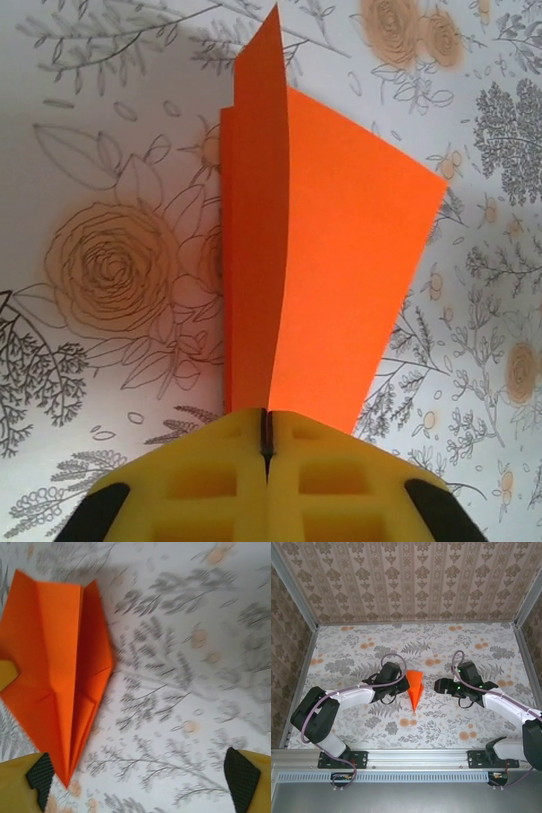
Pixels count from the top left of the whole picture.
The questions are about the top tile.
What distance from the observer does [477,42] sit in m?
0.25

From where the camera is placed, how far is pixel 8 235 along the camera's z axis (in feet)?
0.38

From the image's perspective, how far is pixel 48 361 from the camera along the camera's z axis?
120 mm

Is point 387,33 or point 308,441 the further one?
point 387,33

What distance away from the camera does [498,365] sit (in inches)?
10.36

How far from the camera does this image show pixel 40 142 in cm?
11.9

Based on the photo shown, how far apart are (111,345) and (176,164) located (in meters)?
0.06

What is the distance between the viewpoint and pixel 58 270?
121mm

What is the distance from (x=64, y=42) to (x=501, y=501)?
0.32 meters

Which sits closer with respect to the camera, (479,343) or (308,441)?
(308,441)

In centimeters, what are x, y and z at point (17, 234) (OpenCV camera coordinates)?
(-6.8, -1.0, 11.5)

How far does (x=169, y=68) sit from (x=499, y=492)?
287mm

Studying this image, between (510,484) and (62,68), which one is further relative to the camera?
(510,484)

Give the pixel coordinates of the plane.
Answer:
[327,260]

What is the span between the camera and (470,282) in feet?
0.81

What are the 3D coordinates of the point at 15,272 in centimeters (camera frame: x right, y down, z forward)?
(-6.9, 0.0, 11.5)

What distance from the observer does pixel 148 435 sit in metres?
0.14

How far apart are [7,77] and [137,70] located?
0.121 feet
